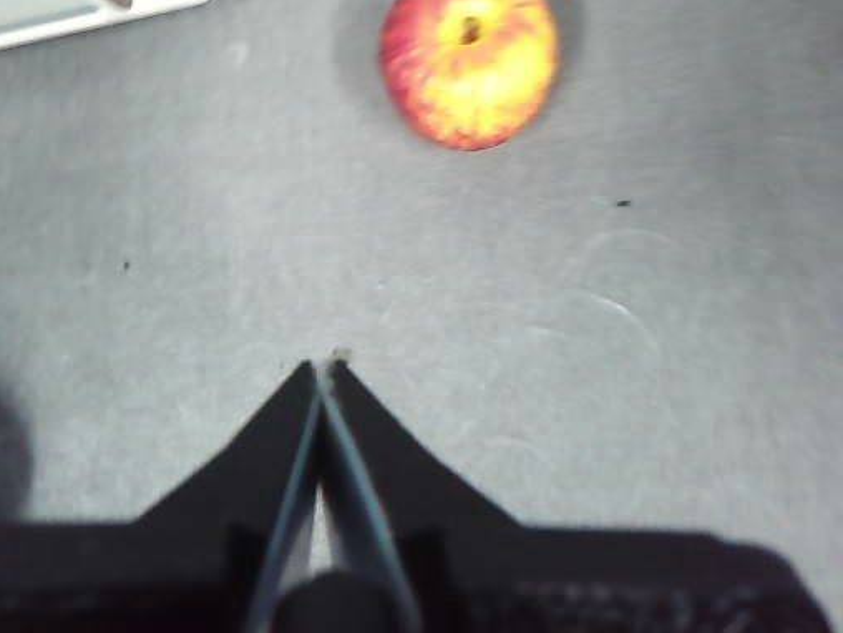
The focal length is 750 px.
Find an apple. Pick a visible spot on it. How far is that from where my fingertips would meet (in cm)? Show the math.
Where the fingertips would meet: at (324, 378), depth ~ 13.4 cm
Apple: at (470, 55), depth ~ 29.8 cm
Ahead = object depth - fingertip depth = 29.8 - 13.4 = 16.4 cm
Right of the fingertips ~ 5.8 cm
Down from the fingertips ~ -9.7 cm
Straight-line distance = sqrt(ahead**2 + right**2 + down**2) = sqrt(16.4**2 + 5.8**2 + (-9.7)**2) = 19.9 cm
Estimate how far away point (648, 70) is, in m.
0.336
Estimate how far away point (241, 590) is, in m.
0.063
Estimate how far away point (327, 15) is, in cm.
39.6
